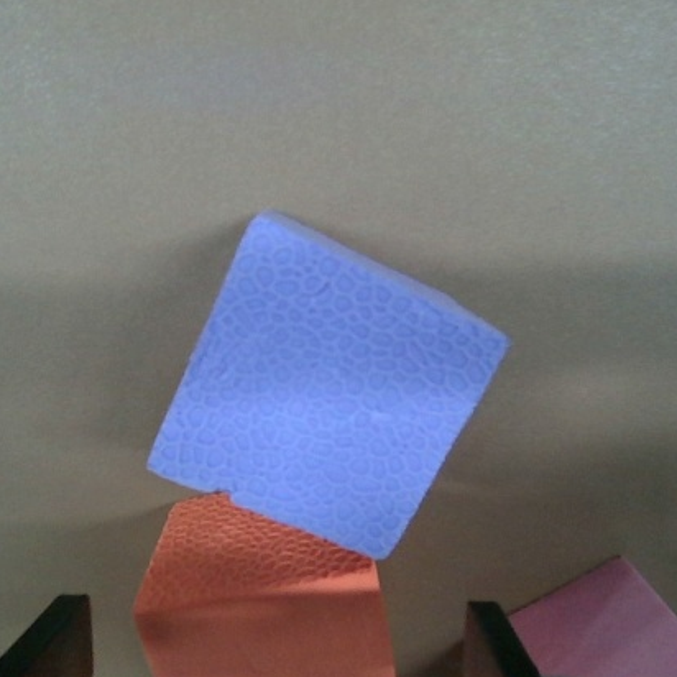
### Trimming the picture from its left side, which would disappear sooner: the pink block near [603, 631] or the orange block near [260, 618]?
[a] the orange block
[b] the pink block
[a] the orange block

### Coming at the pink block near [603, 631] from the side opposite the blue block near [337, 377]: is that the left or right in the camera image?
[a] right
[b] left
[a] right

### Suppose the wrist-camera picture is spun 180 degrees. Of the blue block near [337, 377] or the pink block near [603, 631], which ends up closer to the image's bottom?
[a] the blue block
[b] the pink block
[a] the blue block

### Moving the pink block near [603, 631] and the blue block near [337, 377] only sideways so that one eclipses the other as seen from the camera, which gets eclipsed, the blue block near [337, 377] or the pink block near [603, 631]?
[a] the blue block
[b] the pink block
[b] the pink block

